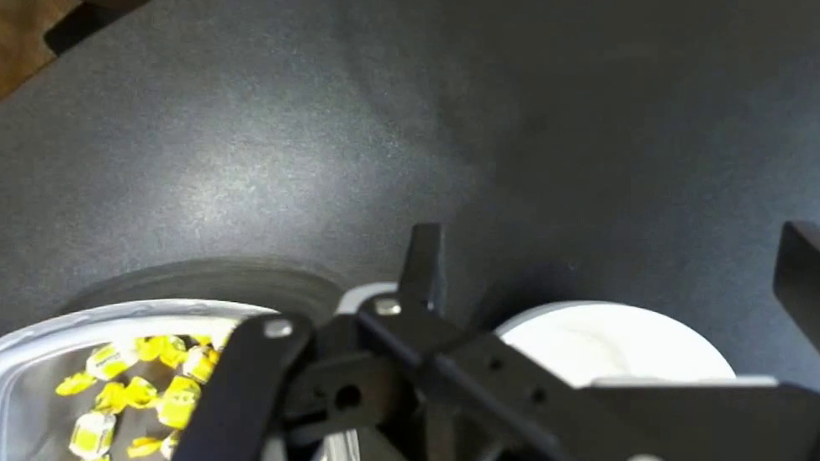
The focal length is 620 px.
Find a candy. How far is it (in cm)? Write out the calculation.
Pixel: (94, 427)
Edges: (86, 459), (98, 411)
Span in pixels = sqrt((98 - 86)^2 + (459 - 411)^2) = 49 px
Actual span: about 2.6 cm
Distance from the camera = focal length * actual span / span in pixels = 620 * 2.6 / 49 = 32.9 cm
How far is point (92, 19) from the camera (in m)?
1.054
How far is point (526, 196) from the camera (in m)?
0.356
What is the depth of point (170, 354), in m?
0.328
